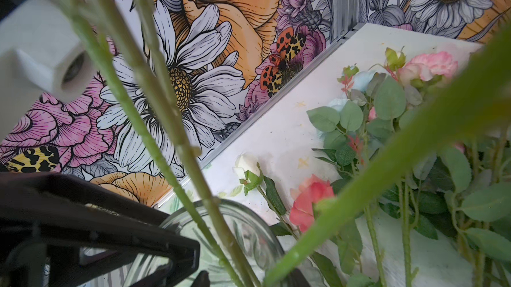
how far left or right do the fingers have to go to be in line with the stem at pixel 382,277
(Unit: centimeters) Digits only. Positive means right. 15.3
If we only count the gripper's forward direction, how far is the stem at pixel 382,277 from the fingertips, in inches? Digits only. 3.3
